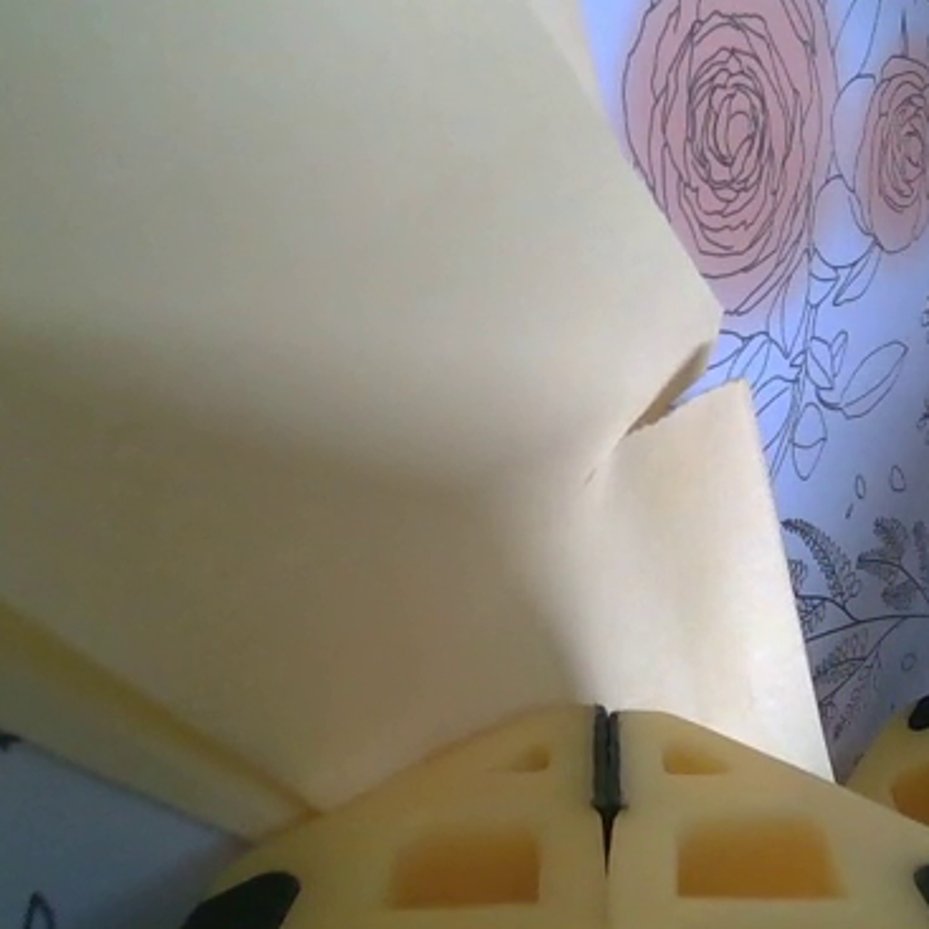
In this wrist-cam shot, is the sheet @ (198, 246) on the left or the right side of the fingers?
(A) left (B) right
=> A
